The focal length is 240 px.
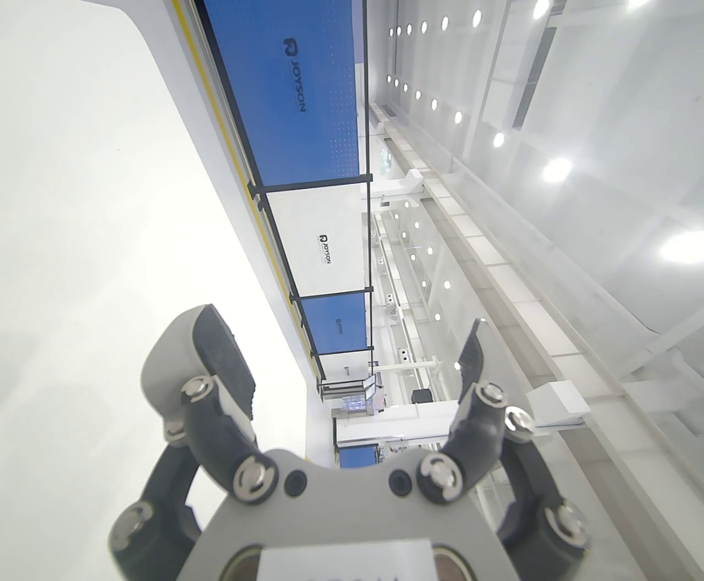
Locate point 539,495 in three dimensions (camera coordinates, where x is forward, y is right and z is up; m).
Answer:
(0.067, 0.053, -0.054)

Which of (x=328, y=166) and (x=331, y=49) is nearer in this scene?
(x=331, y=49)

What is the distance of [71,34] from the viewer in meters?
0.19

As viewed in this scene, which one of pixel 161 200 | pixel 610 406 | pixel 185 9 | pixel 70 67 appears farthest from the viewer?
pixel 610 406

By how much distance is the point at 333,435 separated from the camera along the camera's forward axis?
11.682ft

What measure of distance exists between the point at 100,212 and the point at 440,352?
5.43 m

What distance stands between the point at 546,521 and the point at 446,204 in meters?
5.79

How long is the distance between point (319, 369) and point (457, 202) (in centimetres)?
440.0

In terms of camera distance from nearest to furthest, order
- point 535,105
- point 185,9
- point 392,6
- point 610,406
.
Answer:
point 185,9, point 610,406, point 535,105, point 392,6

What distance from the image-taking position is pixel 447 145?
5.35 m

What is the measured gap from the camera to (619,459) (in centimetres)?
231.7

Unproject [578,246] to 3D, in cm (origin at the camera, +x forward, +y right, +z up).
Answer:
(308.2, 293.2, 63.8)

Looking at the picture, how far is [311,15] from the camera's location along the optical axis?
130.0cm

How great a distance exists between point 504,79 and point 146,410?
18.908ft

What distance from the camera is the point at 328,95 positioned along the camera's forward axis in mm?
1488

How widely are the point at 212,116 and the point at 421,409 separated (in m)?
3.78

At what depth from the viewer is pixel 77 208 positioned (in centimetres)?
18.1

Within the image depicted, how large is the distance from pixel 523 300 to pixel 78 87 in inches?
172.79

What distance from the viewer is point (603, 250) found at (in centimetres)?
284.1

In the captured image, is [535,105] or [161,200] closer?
[161,200]

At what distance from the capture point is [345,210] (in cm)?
195.1

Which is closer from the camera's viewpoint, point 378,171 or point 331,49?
point 331,49

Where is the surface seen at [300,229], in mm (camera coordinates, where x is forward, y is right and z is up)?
(2048, -382, 561)
